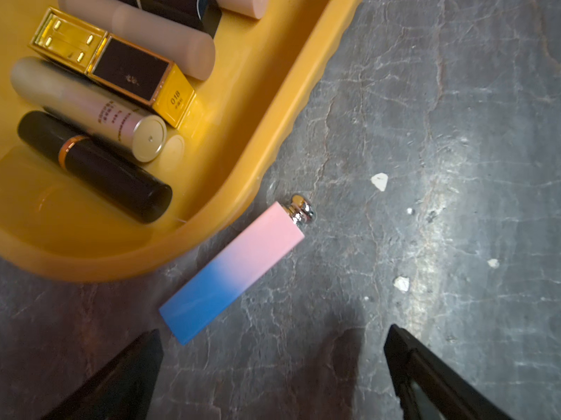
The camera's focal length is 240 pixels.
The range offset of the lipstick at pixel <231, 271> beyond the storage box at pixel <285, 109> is 1.7 inches.
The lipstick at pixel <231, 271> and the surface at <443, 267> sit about 4.0 inches from each other.
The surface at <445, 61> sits 5.1 inches from the camera.
